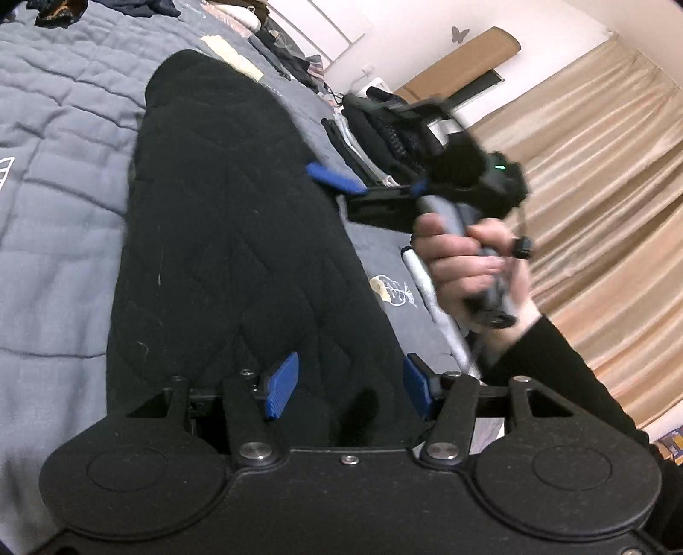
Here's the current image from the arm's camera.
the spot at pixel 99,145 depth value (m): 0.168
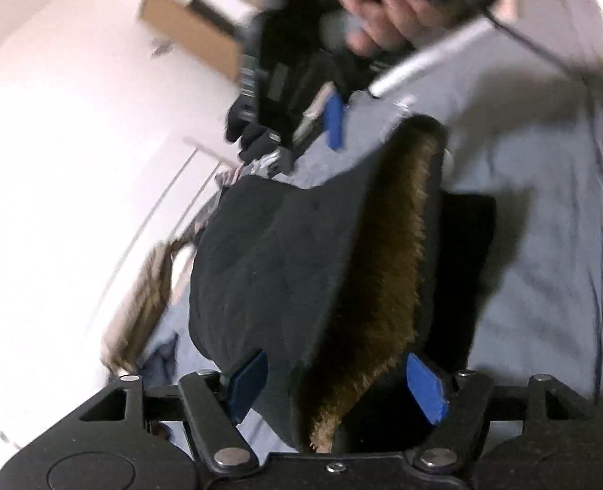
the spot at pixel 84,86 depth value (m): 1.672
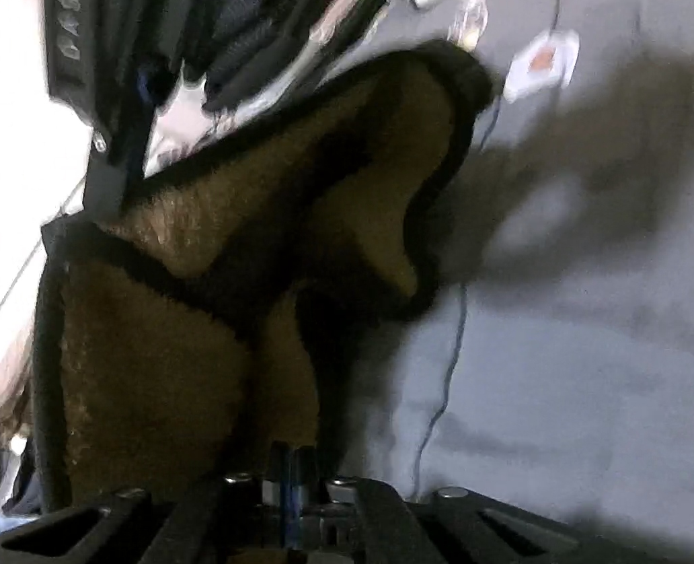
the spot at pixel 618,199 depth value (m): 0.157
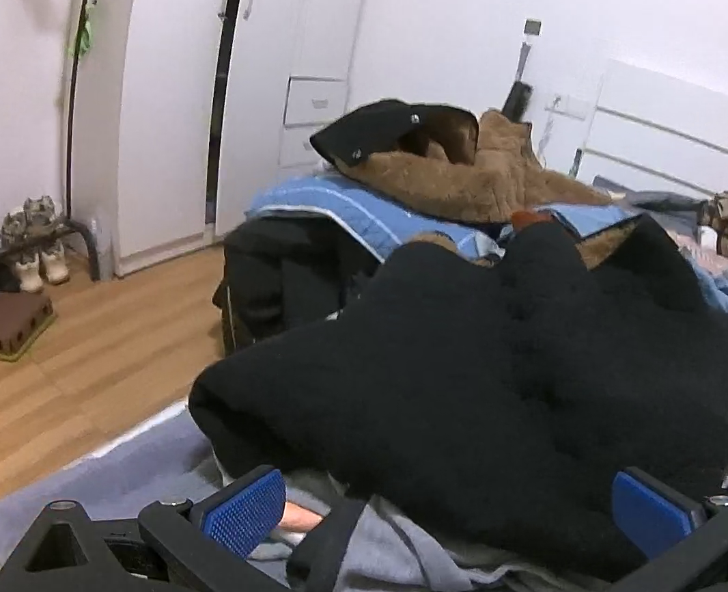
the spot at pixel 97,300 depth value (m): 1.476
